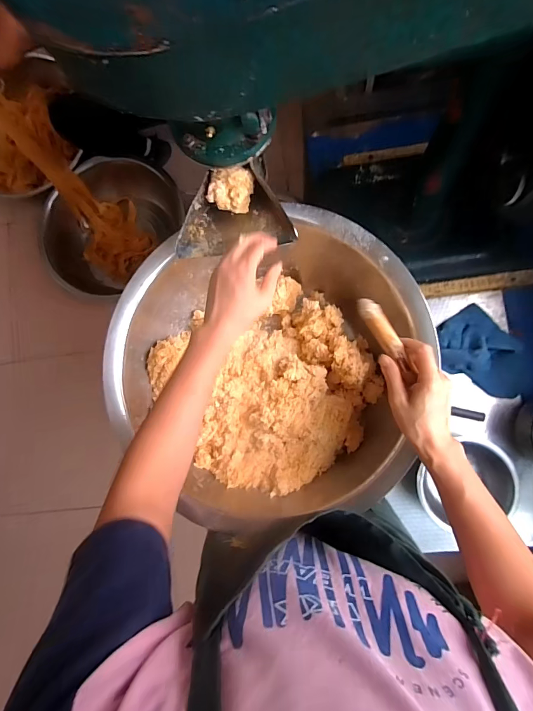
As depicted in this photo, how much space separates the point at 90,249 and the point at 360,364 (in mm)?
1279

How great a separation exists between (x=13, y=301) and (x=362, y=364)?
159.8cm

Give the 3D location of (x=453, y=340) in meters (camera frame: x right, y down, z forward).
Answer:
(0.396, -0.032, 0.776)

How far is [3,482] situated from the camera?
1786 millimetres

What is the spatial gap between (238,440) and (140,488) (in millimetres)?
234

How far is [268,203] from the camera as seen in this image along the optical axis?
519 mm

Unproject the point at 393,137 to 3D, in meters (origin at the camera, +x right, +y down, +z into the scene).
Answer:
(0.302, -0.519, 0.872)

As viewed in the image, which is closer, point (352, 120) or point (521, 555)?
point (521, 555)

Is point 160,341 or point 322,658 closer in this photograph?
point 322,658

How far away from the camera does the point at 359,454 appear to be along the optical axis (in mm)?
606

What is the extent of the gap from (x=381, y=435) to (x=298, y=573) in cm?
35.9

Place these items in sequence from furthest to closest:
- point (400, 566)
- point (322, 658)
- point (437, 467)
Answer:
point (437, 467)
point (400, 566)
point (322, 658)

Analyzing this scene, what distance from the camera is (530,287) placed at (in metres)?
0.789

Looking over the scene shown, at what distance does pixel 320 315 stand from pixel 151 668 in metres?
0.482

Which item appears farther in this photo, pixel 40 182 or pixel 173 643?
pixel 40 182

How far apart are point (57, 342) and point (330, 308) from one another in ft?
5.375

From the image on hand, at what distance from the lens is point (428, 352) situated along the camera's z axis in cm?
42.7

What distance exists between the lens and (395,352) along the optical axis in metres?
0.445

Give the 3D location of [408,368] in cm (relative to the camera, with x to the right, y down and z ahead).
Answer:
(17.0, 1.6, 44.0)

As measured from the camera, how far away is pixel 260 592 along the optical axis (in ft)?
0.863

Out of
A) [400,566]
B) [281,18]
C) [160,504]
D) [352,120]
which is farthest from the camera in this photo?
[352,120]

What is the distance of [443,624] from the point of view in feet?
0.786

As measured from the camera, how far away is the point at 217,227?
522 mm
